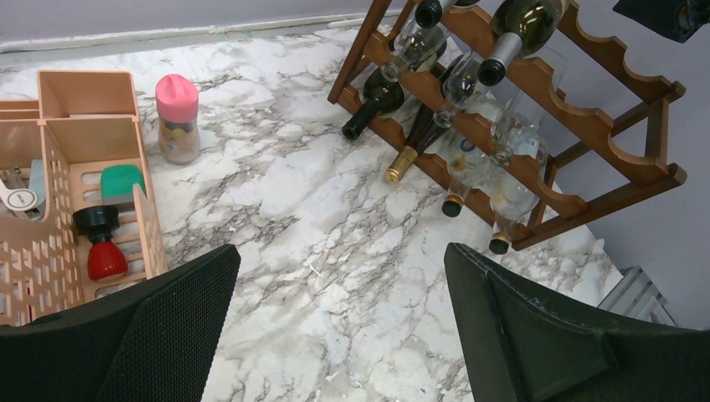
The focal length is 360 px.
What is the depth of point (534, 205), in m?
0.62
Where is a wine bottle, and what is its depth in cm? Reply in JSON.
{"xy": [424, 133], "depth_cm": 59.9}
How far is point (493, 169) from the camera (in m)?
0.58
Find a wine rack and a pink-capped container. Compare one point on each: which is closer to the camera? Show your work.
Wine rack: at (654, 176), depth ≈ 43.8 cm
Pink-capped container: at (176, 91), depth ≈ 37.7 cm
Compare the depths: 37.7 < 43.8
Closer: pink-capped container
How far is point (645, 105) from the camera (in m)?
0.58
